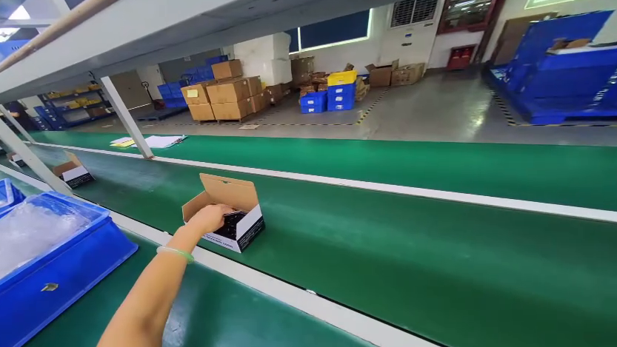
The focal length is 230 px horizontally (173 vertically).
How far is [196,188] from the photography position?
0.77 m

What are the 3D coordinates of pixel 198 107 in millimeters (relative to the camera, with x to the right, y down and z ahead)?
(-1713, -1436, 3458)

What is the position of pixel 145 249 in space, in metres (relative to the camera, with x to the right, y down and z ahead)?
(-0.398, 0.259, 0.495)

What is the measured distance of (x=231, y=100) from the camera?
3.44 meters

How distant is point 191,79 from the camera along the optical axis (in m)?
4.51

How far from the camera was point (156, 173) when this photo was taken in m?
0.89

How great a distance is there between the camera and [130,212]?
630 mm

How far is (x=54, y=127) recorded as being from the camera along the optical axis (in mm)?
5339

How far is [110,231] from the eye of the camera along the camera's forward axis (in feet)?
1.33

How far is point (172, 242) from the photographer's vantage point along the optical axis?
0.38m

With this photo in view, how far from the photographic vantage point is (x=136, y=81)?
6243mm
